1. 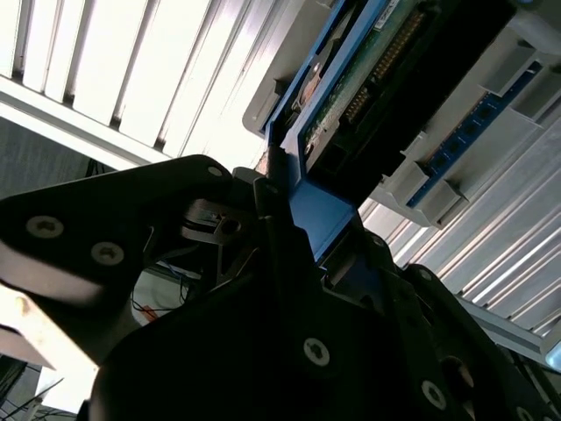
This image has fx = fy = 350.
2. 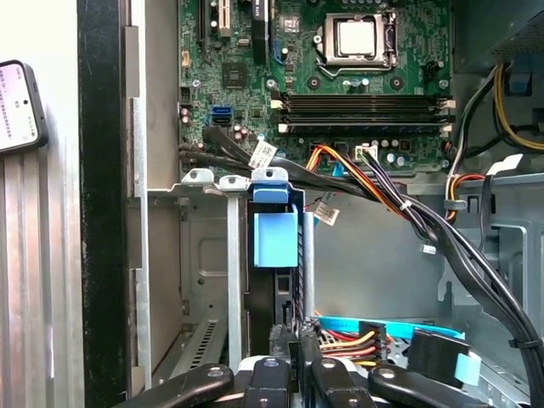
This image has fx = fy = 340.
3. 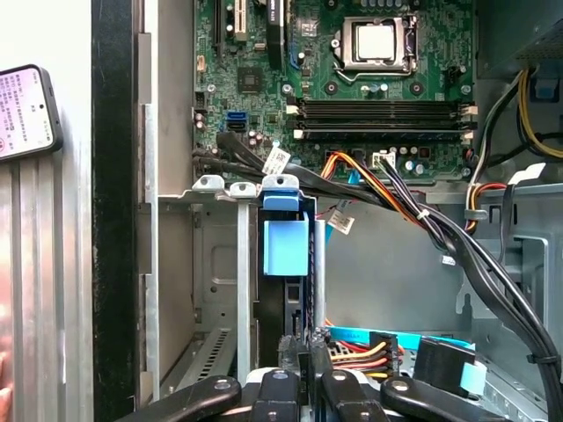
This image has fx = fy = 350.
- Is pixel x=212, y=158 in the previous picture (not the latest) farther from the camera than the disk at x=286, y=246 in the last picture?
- Yes
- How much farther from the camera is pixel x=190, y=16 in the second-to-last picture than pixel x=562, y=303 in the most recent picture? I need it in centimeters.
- 9.2 cm
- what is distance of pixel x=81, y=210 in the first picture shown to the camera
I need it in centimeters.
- 7.5 cm
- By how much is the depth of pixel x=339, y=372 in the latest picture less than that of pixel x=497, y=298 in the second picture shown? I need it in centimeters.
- 8.0 cm
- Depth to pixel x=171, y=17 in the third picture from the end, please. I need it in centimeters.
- 24.7 cm
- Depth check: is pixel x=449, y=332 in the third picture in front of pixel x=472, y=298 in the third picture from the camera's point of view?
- No
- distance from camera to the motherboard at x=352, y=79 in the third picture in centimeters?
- 30.1 cm
